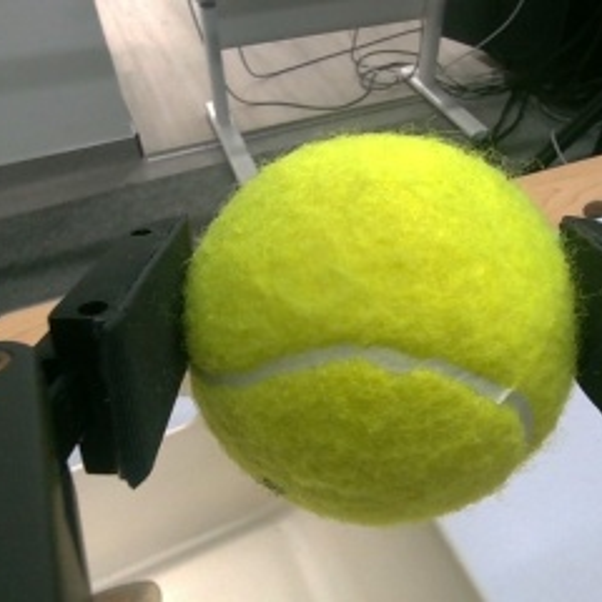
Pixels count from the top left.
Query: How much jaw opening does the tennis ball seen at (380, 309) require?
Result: I'd say 6.9 centimetres.
